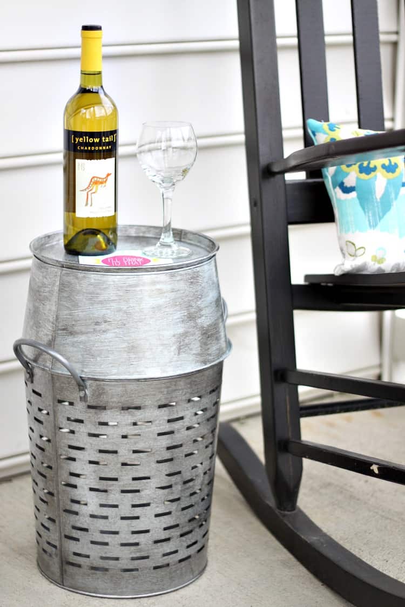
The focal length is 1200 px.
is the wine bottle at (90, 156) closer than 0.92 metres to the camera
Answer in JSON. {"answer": false}
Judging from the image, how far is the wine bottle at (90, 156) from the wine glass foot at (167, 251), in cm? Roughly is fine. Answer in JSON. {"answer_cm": 16}
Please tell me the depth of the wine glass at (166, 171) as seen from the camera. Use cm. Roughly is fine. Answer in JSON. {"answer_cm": 163}
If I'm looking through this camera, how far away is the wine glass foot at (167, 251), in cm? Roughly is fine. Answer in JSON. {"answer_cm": 163}
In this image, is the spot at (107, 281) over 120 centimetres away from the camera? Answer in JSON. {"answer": true}
